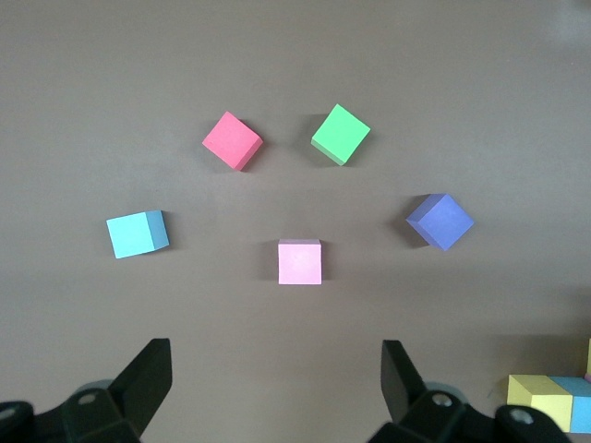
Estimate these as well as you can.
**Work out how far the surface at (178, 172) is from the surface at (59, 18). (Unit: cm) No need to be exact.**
about 29 centimeters

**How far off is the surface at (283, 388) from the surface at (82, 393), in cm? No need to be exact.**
about 55 centimeters

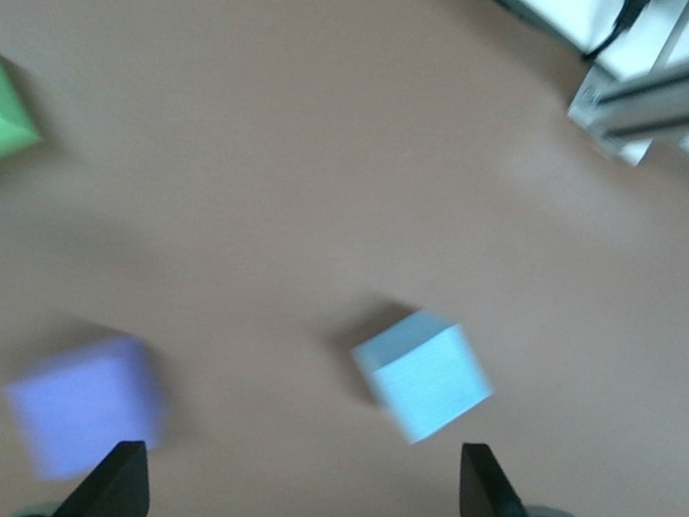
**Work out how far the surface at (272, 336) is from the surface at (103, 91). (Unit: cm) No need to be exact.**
about 20 centimeters

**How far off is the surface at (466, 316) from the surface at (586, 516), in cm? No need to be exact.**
about 22 centimeters

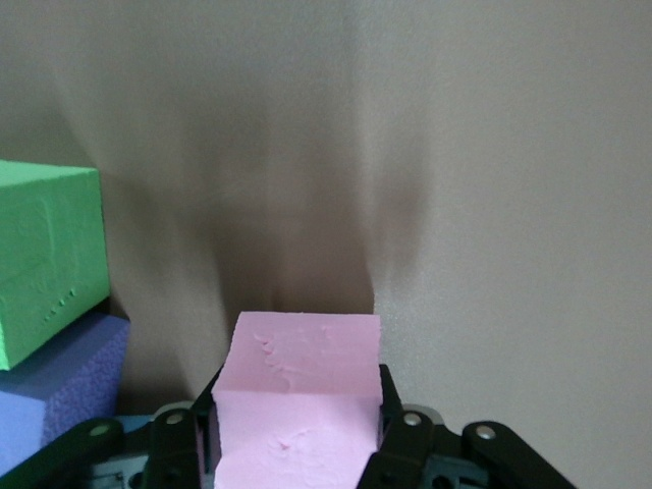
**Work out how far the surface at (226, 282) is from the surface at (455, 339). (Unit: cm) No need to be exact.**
about 11 centimeters

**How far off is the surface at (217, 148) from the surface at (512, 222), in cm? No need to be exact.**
about 13 centimeters

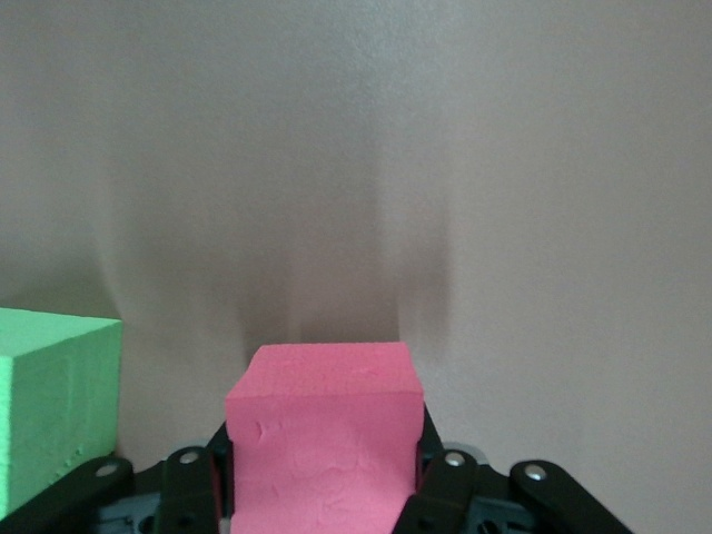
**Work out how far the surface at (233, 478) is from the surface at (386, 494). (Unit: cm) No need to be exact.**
about 5 centimeters

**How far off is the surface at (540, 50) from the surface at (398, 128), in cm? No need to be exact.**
about 7 centimeters

